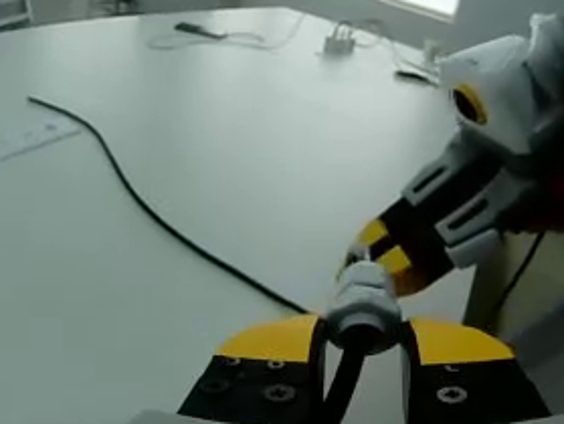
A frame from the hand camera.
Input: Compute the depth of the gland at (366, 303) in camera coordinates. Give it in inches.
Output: 4.7 inches
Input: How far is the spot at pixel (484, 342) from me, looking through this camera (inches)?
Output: 3.6 inches
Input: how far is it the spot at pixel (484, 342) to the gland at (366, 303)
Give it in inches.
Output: 1.4 inches
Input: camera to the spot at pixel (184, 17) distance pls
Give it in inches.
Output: 55.9 inches
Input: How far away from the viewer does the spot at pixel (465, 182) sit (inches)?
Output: 10.3 inches
